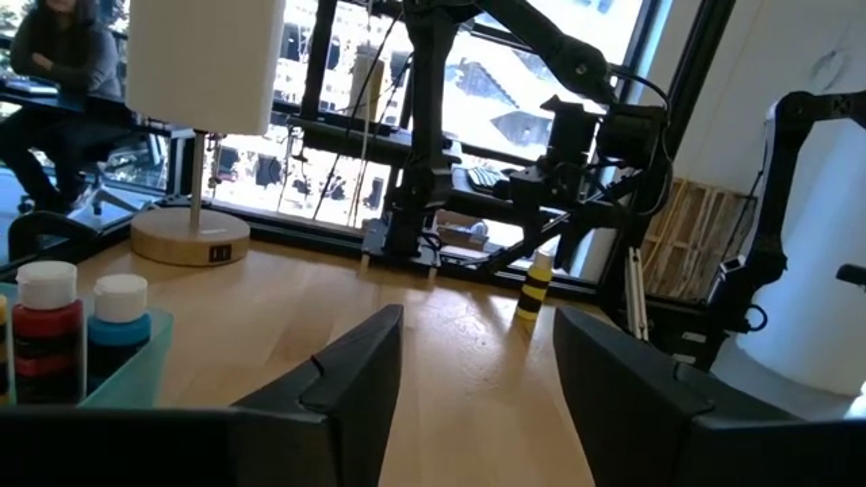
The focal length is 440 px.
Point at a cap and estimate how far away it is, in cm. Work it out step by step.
Position in the image: (46, 277)
Edge pixels: (46, 261), (46, 310)
Size in pixels = 310 - 261 = 49 px
Physical size ~ 3.1 cm
Distance from the camera = focal length * physical size / size in pixels = 440 * 3.1 / 49 = 27.8 cm
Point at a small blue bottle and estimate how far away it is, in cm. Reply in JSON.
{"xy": [118, 323], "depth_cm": 27.0}
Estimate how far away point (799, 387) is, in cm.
273.9
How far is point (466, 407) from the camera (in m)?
0.40
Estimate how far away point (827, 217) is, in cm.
269.3
